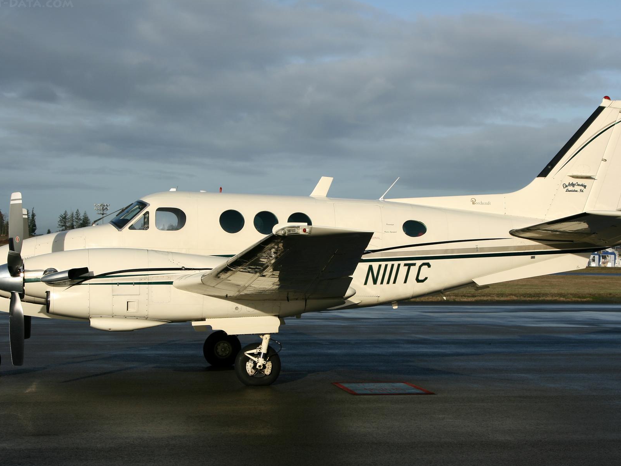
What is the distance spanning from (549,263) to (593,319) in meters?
10.7

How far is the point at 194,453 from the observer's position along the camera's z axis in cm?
576

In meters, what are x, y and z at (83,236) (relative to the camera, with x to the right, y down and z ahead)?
(-3.73, 0.06, 9.97)

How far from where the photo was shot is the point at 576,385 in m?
9.48

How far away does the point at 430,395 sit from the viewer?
8672 mm

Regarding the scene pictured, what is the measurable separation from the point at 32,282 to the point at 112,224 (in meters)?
1.89

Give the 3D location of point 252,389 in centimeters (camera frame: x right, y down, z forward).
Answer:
(-87, 232, 898)

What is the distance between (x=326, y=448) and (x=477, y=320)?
1441 cm

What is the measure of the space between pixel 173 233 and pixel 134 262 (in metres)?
1.37

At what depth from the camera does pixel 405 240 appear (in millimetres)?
10734

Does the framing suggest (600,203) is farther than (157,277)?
Yes

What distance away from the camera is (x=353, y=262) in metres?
8.44

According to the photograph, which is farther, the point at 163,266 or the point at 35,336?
the point at 35,336

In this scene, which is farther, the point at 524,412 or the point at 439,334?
the point at 439,334

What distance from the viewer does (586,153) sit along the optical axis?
39.3 ft

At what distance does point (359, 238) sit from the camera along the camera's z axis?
767 centimetres

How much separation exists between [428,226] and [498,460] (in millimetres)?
5706

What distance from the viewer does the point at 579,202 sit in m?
11.9

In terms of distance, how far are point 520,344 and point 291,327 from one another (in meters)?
6.12

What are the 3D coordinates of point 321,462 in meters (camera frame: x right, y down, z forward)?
(0.10, 2.13, 5.60)

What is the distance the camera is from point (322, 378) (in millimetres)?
9781

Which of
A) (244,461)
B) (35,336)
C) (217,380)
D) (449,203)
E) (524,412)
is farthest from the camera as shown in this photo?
(35,336)

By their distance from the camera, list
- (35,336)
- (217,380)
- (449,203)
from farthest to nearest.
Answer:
(35,336), (449,203), (217,380)
